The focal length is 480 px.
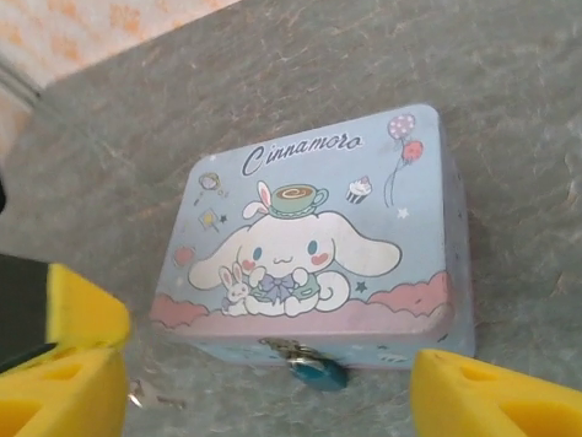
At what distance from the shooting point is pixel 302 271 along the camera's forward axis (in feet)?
0.82

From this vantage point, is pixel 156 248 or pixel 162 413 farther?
pixel 156 248

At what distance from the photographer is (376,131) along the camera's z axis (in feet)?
0.89

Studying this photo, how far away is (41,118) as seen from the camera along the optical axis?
74.0 cm

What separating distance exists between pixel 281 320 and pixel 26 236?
18.03 inches

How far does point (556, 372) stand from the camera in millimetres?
243

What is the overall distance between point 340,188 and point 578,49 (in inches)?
7.89

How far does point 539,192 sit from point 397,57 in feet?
0.58

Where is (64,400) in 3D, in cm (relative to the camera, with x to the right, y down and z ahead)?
(-3.4, 2.7, 7.1)

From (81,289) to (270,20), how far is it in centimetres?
43.4

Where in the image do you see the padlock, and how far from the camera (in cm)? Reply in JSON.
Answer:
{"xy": [318, 370], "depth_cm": 27.2}

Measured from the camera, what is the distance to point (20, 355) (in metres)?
0.16

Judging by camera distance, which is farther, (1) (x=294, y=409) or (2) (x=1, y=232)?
(2) (x=1, y=232)

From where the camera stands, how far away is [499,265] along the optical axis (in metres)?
0.28

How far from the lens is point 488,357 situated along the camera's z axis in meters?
0.26

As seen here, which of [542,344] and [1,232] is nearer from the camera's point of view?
[542,344]

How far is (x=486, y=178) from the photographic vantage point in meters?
0.31

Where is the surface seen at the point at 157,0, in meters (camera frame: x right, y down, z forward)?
(-0.184, -0.301, 0.636)
